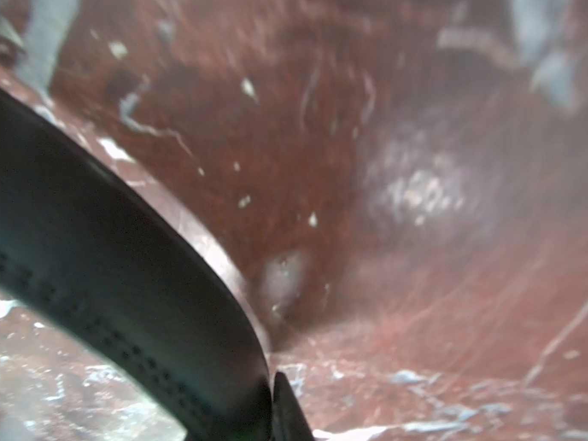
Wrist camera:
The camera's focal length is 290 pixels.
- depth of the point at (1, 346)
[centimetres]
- about 11.7cm
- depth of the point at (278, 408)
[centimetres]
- about 7.7cm
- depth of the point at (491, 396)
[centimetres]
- about 11.0cm
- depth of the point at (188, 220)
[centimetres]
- about 7.6cm
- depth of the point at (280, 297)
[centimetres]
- about 9.0cm
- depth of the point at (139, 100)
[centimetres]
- about 6.0cm
